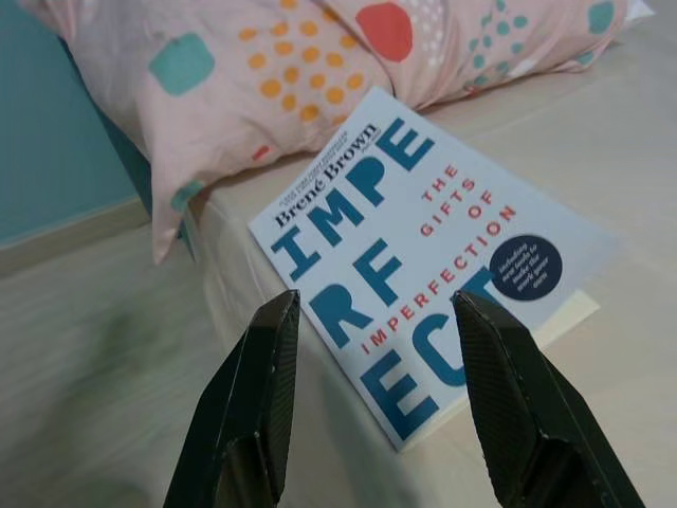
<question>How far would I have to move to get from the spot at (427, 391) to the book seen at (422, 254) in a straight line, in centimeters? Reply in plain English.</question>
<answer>The estimated distance from the book seen at (422, 254) to the spot at (427, 391) is 7.7 centimeters.</answer>
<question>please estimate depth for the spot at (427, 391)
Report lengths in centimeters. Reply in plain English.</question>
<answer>From the lens, the spot at (427, 391) is about 22.2 centimeters away.</answer>
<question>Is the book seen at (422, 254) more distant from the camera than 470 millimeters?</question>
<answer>no</answer>
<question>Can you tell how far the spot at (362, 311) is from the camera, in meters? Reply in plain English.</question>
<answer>The spot at (362, 311) sits 0.258 meters from the camera.</answer>
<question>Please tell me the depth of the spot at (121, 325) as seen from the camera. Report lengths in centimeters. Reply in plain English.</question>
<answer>The depth of the spot at (121, 325) is 78.1 centimeters.</answer>
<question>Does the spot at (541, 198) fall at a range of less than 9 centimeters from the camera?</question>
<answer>no</answer>
